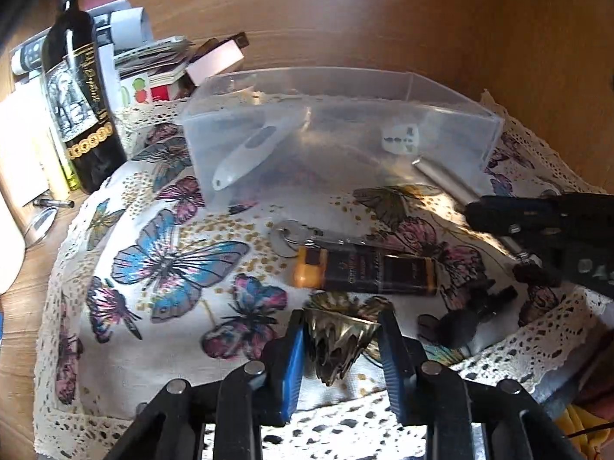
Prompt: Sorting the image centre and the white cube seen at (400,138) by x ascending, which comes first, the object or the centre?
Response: The centre.

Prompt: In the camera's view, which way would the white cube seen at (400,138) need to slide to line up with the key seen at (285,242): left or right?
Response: Left.

